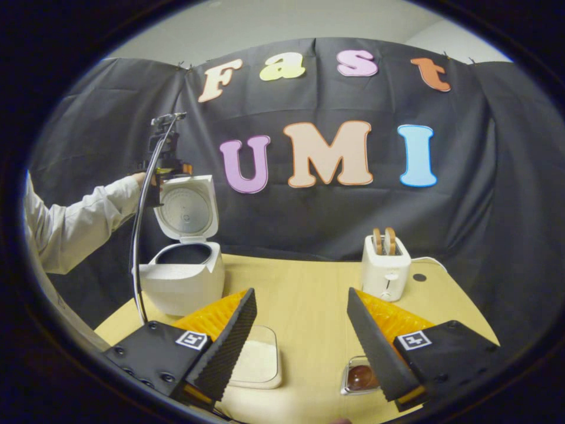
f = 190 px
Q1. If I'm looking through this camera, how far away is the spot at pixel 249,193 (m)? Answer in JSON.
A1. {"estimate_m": 0.911}

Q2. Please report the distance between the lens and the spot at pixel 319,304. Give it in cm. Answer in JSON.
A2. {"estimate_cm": 48.9}

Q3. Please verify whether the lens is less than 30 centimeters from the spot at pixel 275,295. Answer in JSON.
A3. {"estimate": false}

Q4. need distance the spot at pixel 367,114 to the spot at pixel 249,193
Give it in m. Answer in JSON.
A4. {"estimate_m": 0.676}

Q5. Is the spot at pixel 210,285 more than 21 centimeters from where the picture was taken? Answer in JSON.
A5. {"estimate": true}

